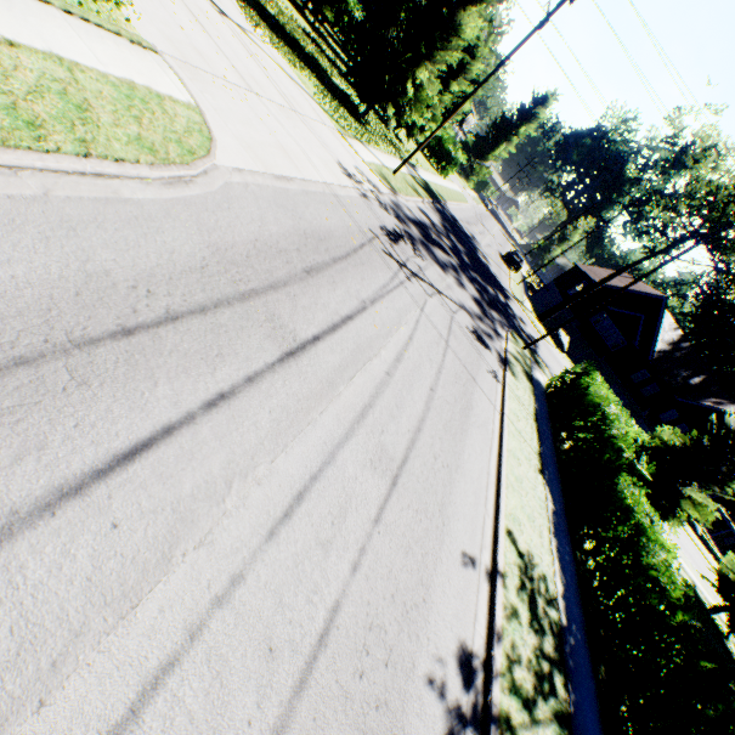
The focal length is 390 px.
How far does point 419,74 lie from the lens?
21326 millimetres

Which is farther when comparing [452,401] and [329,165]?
[329,165]

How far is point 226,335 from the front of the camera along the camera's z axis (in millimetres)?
5373

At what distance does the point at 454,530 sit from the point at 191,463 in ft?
16.1

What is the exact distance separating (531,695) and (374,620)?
11.0 ft

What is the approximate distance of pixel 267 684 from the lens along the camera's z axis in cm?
342

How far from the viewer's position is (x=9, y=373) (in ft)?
10.7

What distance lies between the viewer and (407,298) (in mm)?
11897

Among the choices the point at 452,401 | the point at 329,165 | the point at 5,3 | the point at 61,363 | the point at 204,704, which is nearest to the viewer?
the point at 204,704

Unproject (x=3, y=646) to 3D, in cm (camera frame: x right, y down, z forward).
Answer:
(-229, 176, 245)

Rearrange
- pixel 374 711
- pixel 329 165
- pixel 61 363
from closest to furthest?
pixel 61 363 < pixel 374 711 < pixel 329 165

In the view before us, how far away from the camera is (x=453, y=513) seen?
725cm

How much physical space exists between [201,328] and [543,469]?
11454 mm

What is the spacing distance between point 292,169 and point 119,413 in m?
8.85

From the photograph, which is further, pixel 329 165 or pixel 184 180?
pixel 329 165

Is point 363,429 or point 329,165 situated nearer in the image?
point 363,429

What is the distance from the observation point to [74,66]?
594 centimetres

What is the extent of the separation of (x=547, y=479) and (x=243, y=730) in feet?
37.2

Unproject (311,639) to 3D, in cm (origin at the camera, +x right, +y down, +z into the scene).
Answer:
(-57, 277, 393)

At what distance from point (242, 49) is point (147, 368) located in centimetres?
1398

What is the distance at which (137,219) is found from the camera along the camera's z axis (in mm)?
5350

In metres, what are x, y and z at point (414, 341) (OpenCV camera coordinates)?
(1.27, -0.68, 10.41)

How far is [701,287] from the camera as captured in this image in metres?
60.5
